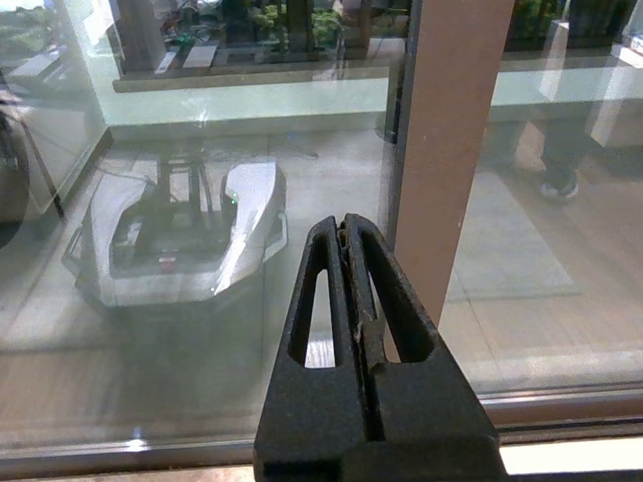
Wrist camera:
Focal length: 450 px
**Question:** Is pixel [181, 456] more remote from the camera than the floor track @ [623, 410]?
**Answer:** no

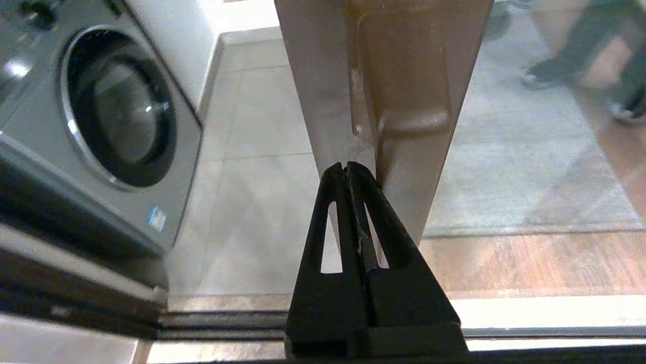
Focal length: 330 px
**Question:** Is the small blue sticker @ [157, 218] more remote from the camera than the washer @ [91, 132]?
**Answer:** yes

